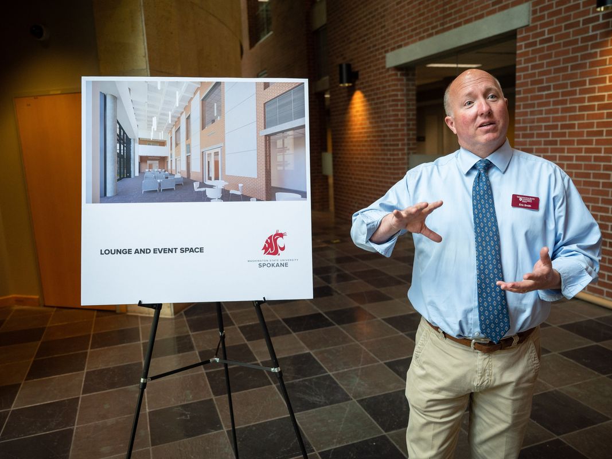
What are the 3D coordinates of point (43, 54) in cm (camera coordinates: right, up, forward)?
(-245, 163, 449)

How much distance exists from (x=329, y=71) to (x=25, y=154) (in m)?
6.35

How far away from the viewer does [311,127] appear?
10758mm

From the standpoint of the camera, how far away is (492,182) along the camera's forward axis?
152 cm

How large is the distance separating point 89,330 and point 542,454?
362 cm

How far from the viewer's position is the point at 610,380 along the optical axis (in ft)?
9.60

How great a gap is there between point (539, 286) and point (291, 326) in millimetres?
2960

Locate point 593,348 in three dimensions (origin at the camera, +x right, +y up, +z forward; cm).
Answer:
(206, -85, 337)

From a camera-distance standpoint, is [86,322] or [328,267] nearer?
[86,322]

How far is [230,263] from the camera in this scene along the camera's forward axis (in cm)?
206

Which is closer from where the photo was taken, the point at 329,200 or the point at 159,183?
the point at 159,183

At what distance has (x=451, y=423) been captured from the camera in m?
1.60

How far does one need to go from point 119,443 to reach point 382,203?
6.43 feet

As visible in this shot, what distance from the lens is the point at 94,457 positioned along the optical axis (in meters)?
2.42

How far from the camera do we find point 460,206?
1534 mm

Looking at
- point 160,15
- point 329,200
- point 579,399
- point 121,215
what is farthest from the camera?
point 329,200

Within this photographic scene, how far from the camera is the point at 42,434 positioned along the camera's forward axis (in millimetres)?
2649

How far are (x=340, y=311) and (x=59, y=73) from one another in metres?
3.43

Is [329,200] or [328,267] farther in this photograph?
[329,200]

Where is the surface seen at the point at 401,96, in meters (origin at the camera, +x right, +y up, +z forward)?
(1.48, 2.08, 7.37)

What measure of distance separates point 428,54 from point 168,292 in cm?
565

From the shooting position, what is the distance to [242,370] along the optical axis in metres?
3.32

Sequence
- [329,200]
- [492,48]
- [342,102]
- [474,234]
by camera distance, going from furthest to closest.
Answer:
[329,200] > [342,102] > [492,48] > [474,234]
